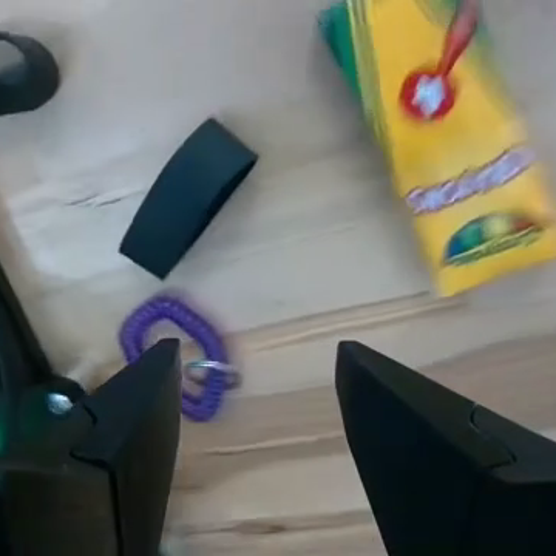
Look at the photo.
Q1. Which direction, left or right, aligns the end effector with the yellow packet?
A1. right

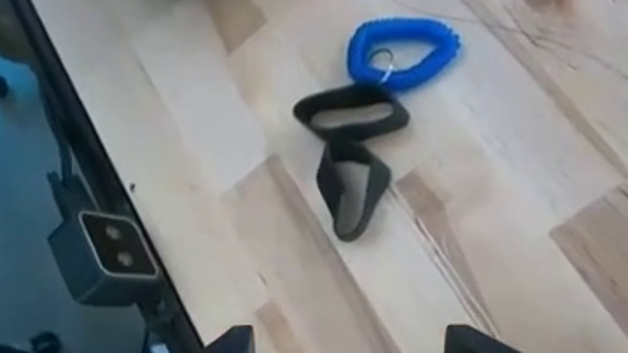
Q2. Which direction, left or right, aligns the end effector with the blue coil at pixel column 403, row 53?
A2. right

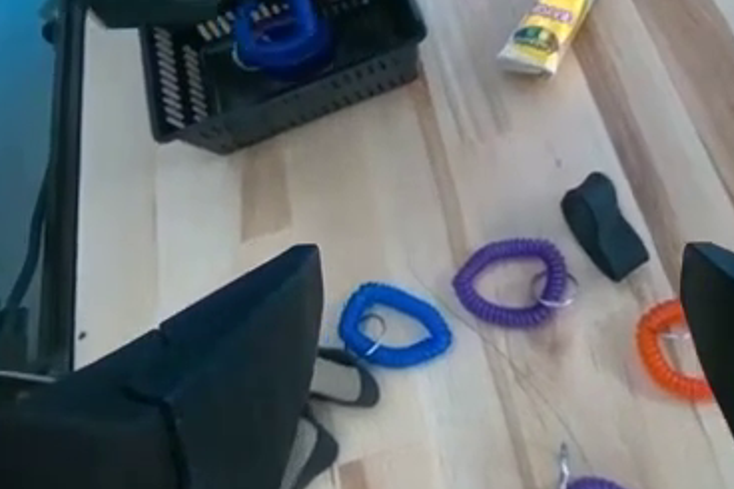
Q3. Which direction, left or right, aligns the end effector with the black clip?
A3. right

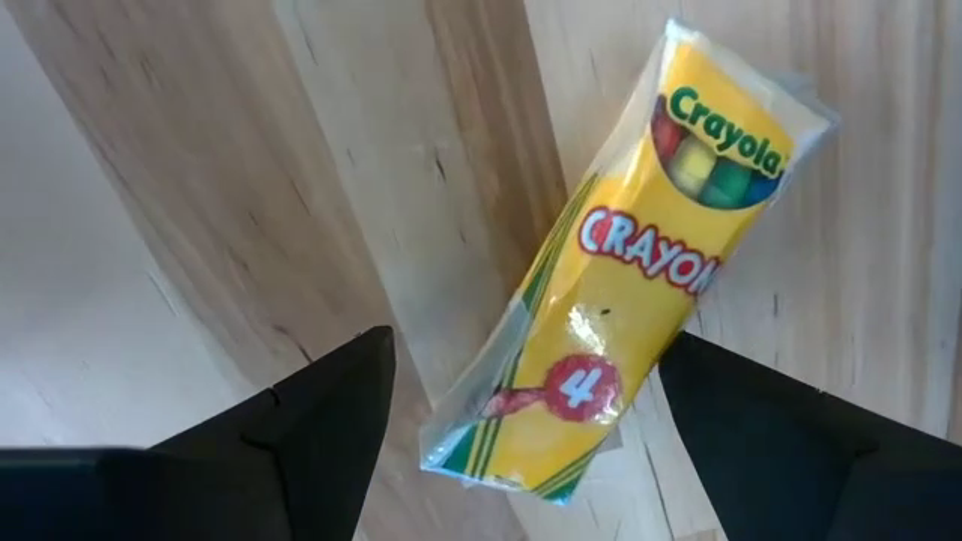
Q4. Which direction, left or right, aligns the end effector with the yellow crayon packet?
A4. right

